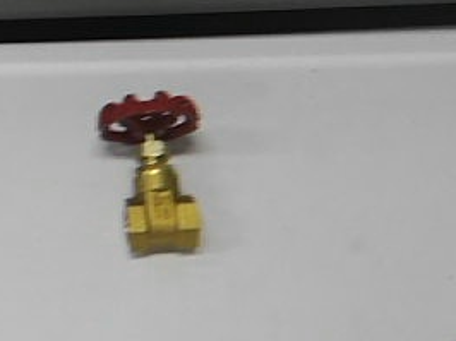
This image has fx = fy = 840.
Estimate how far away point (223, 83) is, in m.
0.461
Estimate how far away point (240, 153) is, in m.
0.442
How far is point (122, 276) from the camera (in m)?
0.406
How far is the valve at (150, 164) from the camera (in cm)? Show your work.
Actual size ≈ 7.3 cm
Opposite edges: (146, 99), (157, 251)
Size in the image = √((157 - 146)² + (251 - 99)²) = 152 px
Depth = focal length · actual size / size in the image = 840 · 7.3 / 152 = 40.3 cm
